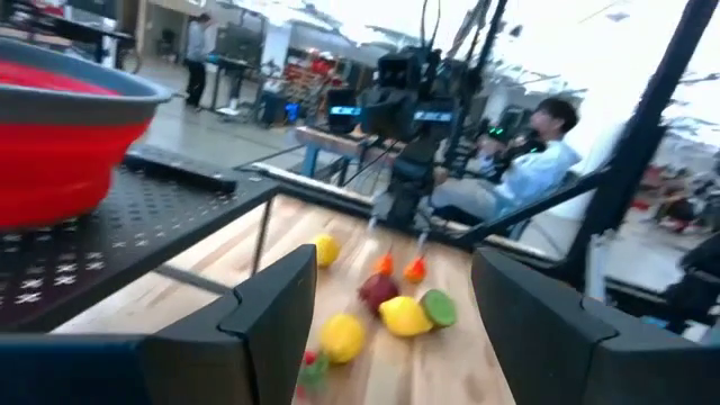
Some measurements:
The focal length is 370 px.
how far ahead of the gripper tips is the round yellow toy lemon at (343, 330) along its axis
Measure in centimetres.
19.6 cm
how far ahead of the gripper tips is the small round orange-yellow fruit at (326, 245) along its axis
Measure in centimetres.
38.0 cm
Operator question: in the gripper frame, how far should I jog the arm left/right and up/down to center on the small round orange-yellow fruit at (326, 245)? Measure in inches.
left: 2.5 in, down: 7.0 in
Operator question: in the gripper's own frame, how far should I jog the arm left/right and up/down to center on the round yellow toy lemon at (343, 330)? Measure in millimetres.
left: 29 mm, down: 179 mm
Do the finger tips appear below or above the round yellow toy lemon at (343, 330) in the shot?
above
